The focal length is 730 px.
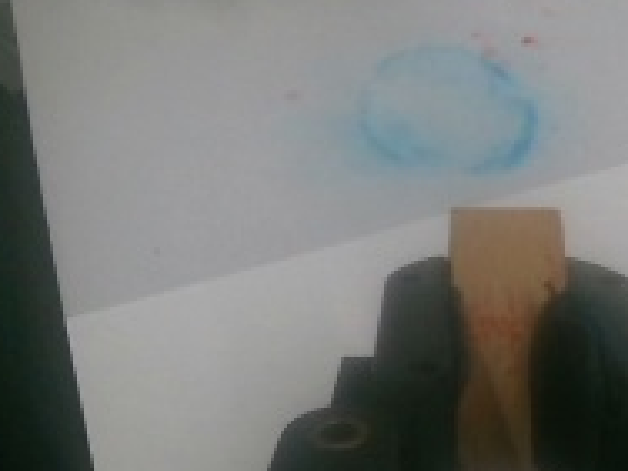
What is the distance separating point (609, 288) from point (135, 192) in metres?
0.130

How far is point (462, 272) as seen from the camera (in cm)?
10.9

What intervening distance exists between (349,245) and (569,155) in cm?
6.5

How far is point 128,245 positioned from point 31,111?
0.051 metres

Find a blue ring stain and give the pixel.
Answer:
[449, 111]

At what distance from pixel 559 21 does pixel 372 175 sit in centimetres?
8.0

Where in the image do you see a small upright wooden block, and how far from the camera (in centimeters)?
(506, 258), 10.9 centimeters

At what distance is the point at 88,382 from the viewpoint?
0.168 meters

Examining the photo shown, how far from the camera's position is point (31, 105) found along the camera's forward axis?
210 mm

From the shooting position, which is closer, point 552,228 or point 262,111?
point 552,228

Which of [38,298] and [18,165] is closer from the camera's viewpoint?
[38,298]

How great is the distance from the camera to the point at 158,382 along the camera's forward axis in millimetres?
167

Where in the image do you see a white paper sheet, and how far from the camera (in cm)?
(238, 385), 16.5 cm

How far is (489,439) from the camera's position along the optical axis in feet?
0.305

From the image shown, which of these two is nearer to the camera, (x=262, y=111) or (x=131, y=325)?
(x=131, y=325)

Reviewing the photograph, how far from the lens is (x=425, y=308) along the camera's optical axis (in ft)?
0.311

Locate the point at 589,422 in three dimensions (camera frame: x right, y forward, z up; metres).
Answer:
(0.031, 0.078, -0.021)

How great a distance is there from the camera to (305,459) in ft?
0.231

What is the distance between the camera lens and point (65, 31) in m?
0.223

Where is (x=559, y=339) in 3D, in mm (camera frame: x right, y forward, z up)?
(32, 89, -13)
